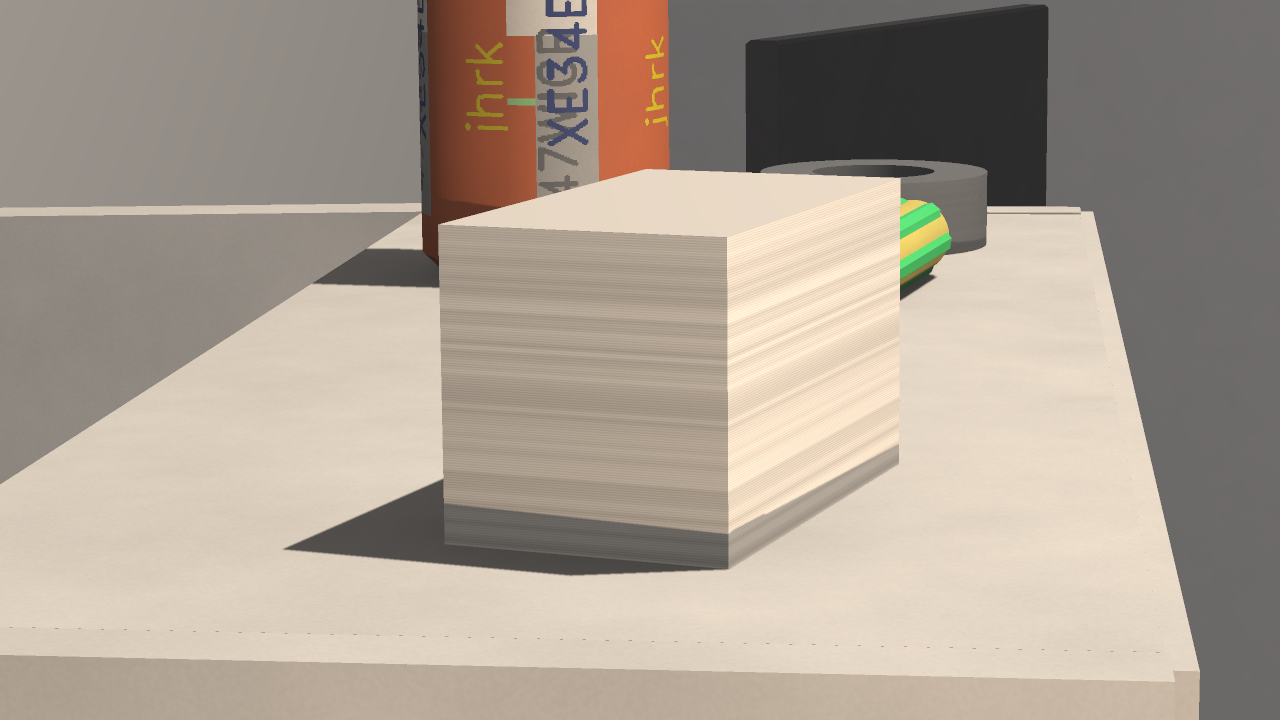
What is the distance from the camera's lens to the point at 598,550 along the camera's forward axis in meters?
0.45

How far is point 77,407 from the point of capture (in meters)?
0.90

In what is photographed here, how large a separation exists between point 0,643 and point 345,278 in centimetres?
34.5

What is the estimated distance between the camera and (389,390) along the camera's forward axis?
23.33 inches

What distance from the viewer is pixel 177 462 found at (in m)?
0.53

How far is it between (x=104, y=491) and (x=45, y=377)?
0.40m

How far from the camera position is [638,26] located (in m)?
0.72

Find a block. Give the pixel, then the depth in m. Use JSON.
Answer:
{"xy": [668, 362], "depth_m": 0.443}

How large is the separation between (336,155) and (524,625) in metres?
3.52

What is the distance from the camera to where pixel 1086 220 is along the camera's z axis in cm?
84.4

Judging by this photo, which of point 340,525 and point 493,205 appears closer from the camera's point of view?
point 340,525

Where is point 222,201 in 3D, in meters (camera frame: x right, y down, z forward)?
(-0.511, -0.194, 3.723)

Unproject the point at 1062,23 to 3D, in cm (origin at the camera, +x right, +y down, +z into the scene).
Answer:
(52.5, -41.8, 377.7)

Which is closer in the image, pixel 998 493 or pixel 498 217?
pixel 498 217

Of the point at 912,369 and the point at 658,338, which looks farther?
the point at 912,369

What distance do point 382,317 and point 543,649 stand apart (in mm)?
291

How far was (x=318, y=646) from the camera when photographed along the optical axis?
0.40 meters

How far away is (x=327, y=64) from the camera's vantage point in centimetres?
387.3
